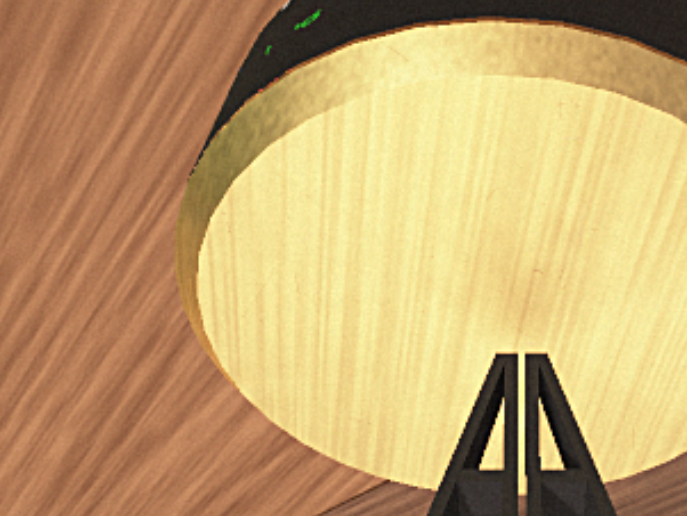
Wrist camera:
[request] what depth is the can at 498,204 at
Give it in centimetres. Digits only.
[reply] 10.1
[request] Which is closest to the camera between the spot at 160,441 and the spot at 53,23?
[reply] spot at 53,23
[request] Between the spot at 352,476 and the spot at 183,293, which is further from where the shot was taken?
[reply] spot at 352,476
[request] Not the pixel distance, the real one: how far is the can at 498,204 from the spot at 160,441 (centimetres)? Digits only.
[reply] 12.6
